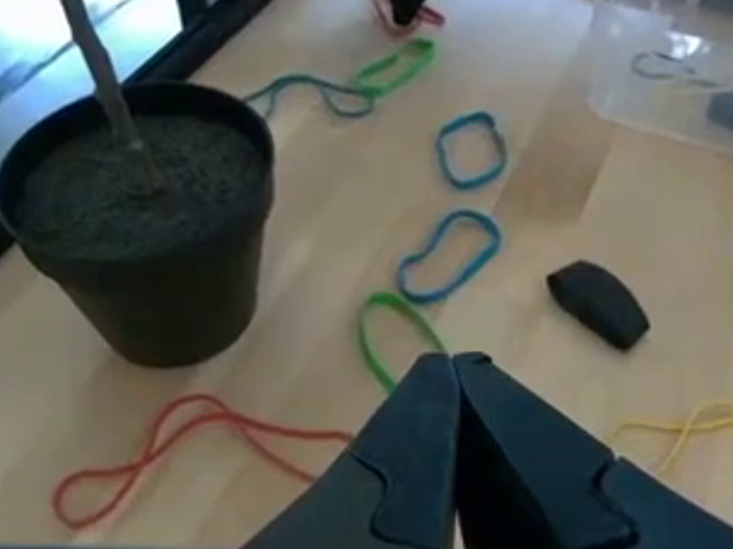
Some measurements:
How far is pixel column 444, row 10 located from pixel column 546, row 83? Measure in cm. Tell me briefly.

Somewhere around 11.5 centimetres.

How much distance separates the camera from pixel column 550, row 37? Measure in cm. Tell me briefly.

57.1 centimetres, roughly.

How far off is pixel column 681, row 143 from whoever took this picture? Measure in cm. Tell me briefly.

48.7 centimetres or so.

